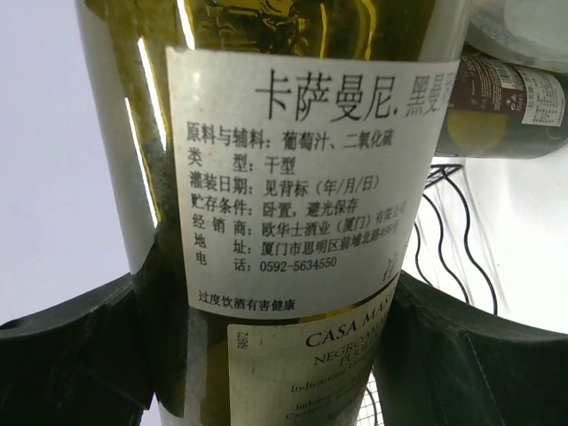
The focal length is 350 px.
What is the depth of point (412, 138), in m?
0.065
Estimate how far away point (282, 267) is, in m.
0.067
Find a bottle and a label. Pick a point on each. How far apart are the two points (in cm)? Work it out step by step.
Bottle: at (506, 113), depth ≈ 23.6 cm
Label: at (303, 154), depth ≈ 5.8 cm
Difference in the image plane ≈ 16.0 cm
Depth difference = 23.6 - 5.8 = 17.8 cm
Distance = √(difference in the image plane² + depth difference²) = √(16.0² + 17.8²) = 23.9 cm
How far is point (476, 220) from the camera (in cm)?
37.1
